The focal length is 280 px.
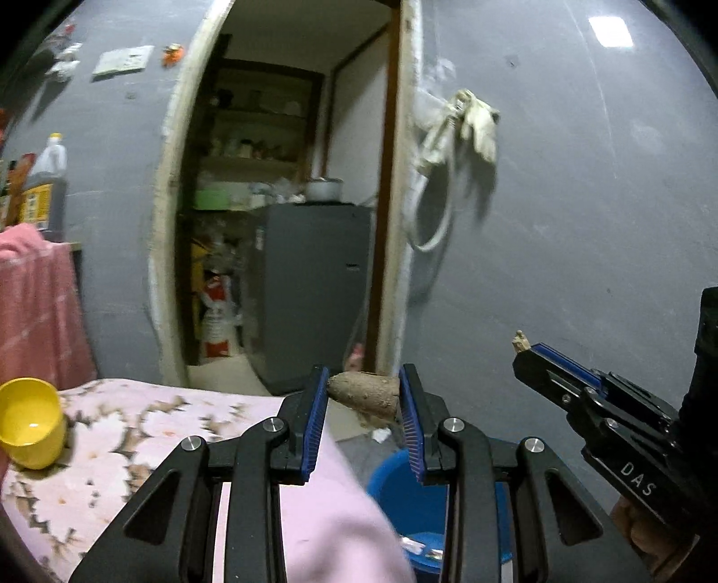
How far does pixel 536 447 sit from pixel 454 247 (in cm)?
83.1

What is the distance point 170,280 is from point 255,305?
616 millimetres

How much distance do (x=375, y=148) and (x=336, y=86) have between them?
0.90m

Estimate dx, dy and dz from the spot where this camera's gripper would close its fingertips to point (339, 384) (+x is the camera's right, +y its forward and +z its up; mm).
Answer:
(-9, -14, -1)

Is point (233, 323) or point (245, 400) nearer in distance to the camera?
point (245, 400)

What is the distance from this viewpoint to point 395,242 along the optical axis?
0.87 m

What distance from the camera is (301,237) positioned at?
3.461ft

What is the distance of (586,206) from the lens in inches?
17.68

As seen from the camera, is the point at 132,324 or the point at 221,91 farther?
the point at 221,91

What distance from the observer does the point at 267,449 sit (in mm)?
67

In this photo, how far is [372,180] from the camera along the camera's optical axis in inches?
48.75

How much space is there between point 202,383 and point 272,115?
1.80 m

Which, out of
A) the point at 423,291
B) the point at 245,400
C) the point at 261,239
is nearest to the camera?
the point at 245,400

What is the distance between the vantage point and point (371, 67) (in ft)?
3.78

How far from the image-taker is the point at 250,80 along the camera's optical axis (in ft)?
4.61

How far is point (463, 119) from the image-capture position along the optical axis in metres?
0.63

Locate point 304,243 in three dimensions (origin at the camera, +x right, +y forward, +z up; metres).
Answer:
(-0.227, 1.069, 0.235)

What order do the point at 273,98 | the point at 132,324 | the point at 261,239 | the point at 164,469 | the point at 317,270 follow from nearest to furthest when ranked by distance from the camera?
the point at 164,469 → the point at 132,324 → the point at 261,239 → the point at 317,270 → the point at 273,98

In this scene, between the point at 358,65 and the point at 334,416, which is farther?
the point at 358,65

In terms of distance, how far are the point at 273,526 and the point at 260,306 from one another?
113.6 cm

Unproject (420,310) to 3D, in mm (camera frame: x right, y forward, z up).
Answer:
(208, 947, -30)

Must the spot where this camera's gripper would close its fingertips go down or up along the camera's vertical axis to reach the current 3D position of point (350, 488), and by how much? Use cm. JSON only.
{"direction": "down", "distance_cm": 15.0}

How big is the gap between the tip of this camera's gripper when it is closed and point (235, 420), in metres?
0.25

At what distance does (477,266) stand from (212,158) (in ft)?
5.71

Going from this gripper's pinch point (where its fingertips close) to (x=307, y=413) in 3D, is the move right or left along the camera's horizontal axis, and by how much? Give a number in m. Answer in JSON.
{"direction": "left", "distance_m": 0.017}

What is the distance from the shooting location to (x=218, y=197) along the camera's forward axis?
1.50 metres

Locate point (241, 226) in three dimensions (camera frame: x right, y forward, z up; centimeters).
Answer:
(-69.5, 145.9, 43.9)
